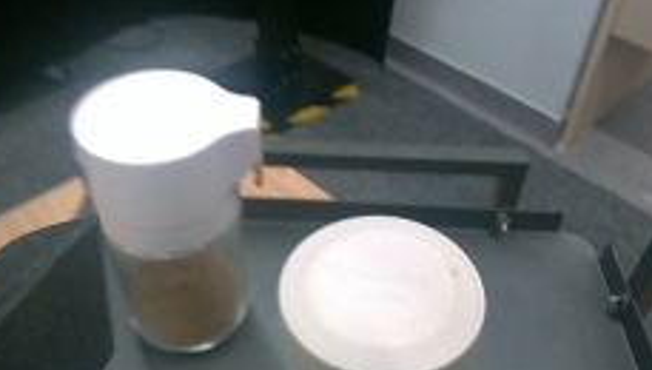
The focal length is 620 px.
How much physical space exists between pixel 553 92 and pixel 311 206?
58.58 inches

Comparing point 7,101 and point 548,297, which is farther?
point 7,101

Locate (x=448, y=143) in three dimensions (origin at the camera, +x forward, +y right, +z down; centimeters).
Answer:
(179.3, 35.4, -11.9)

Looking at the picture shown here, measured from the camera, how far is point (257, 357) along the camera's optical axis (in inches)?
12.93

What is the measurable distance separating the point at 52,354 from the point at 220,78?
70.69 inches

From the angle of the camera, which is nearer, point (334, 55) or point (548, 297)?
point (548, 297)

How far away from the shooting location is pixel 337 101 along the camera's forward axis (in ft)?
6.335

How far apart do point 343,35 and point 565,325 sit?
5.291 ft

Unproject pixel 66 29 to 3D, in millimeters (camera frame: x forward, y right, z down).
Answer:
(1623, -670, -402)

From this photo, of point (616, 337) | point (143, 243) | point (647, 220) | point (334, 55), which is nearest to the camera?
point (143, 243)

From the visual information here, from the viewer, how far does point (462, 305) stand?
196 mm

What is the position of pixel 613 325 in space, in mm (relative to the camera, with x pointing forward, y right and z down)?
(347, 163, 80)

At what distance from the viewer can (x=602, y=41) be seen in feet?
5.146

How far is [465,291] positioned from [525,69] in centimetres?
167.0

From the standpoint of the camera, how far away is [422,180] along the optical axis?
1604 millimetres

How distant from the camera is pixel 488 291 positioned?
36.6 cm

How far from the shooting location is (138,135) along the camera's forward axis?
0.249 m

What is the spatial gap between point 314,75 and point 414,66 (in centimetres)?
33.9

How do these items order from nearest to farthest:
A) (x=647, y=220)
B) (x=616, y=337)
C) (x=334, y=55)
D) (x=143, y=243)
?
1. (x=143, y=243)
2. (x=616, y=337)
3. (x=647, y=220)
4. (x=334, y=55)

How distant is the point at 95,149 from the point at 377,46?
1.691 metres

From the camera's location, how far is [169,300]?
0.962 ft

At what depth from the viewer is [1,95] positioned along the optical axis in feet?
5.295

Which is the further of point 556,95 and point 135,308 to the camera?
point 556,95
